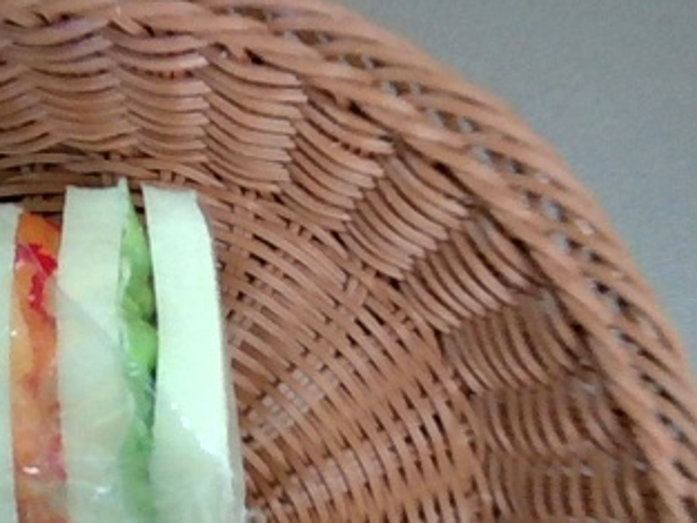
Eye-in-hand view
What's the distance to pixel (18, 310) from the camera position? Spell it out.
Six inches
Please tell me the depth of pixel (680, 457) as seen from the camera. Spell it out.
Eight inches
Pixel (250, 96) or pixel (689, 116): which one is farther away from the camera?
Pixel (689, 116)
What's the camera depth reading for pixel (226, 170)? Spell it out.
Eight inches
